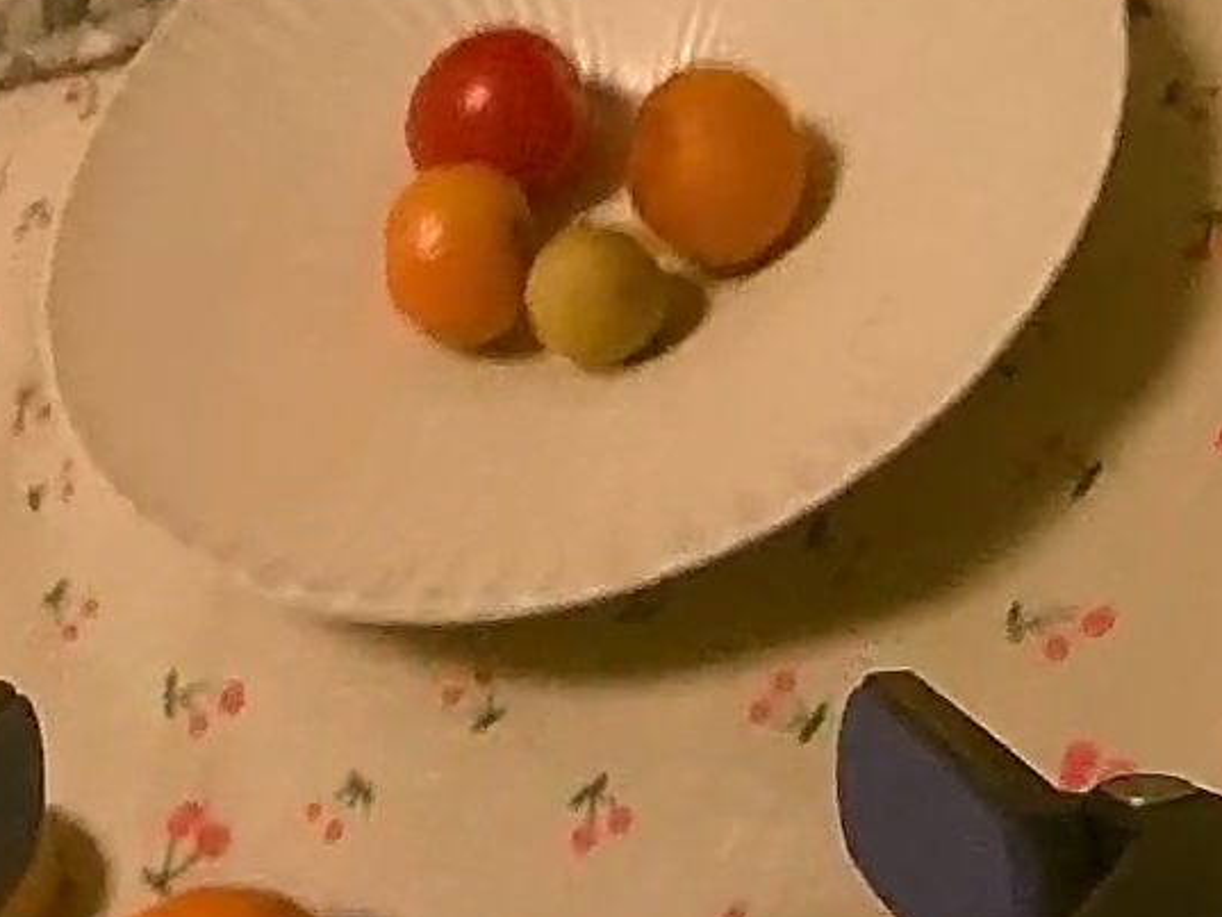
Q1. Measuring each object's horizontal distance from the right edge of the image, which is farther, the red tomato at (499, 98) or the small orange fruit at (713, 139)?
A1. The red tomato

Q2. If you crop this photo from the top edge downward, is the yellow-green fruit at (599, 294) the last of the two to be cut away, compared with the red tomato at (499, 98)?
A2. Yes

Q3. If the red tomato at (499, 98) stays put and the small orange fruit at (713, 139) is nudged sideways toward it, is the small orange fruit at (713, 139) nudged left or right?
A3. Left

